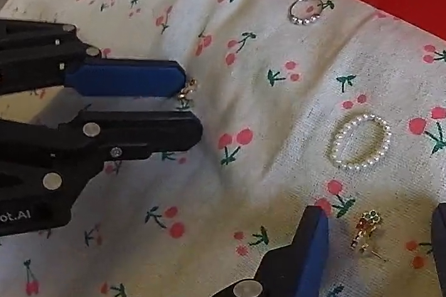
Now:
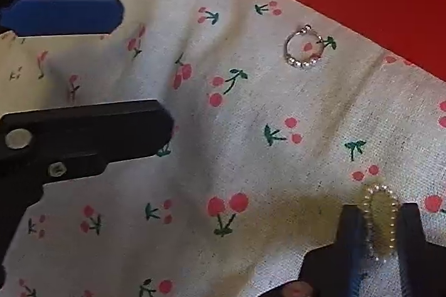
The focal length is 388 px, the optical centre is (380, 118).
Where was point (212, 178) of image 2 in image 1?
[223, 120]
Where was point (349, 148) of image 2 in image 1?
[340, 81]
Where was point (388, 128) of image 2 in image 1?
[376, 63]
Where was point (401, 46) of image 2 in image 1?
[391, 4]
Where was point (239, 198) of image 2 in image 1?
[245, 133]
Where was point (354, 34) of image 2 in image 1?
out of view
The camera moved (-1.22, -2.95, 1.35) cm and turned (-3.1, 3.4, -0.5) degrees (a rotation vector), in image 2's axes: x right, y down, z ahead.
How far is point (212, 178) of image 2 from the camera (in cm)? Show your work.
In image 1: (223, 120)
Lens distortion: too large to triangulate
Estimated depth ≈ 12.6 cm
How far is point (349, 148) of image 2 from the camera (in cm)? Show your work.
In image 1: (340, 81)
Lens distortion: small
Corrected for the turn = (340, 81) rotated by (3.1, -3.4, 0.5) degrees = (317, 59)
Parallax in y = 59 - 148 = -89 px
Pixels from centre = 59 - 118 = -59 px
Depth = (focal length × move down - pixels from centre × move ahead) / parallax = (388 × (-2.95) - (-59) × 1.35) / (-89) = (-1144.6 - (-79.65)) / (-89) = -1064.95 / (-89) = 12.0 cm
